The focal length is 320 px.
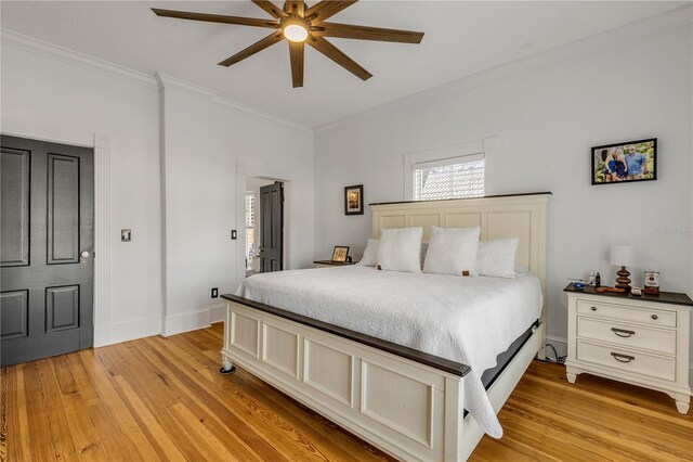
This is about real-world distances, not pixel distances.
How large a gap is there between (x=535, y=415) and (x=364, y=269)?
183 cm

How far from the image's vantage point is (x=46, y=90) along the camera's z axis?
296 cm

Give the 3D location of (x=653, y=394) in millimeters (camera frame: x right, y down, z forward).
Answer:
(2281, 1211, 2346)

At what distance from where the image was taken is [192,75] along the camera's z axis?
139 inches

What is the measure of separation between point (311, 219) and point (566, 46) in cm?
394

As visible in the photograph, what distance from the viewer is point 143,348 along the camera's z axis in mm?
3178

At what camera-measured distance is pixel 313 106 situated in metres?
4.43

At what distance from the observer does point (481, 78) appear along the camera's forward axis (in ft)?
11.3

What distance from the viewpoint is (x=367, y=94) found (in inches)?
158

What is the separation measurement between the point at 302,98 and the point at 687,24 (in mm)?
3632

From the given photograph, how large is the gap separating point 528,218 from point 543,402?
1.62 m

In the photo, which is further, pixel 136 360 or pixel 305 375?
pixel 136 360

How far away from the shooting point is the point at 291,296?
2.23 metres

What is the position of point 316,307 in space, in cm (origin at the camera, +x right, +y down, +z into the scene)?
(-19, 50, 205)

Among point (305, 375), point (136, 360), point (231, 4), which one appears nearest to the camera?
point (305, 375)

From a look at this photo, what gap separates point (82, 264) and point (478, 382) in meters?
3.67

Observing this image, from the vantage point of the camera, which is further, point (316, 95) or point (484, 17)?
point (316, 95)

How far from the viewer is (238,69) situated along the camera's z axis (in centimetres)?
340

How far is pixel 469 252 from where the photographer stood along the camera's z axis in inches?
114

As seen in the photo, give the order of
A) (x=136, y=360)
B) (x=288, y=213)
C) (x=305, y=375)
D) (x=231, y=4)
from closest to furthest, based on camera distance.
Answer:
1. (x=305, y=375)
2. (x=231, y=4)
3. (x=136, y=360)
4. (x=288, y=213)

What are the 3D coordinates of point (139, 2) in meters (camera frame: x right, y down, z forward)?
(-1.56, -1.71, 2.38)

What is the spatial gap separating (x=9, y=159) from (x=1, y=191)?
0.29 m

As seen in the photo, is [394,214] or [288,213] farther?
[288,213]
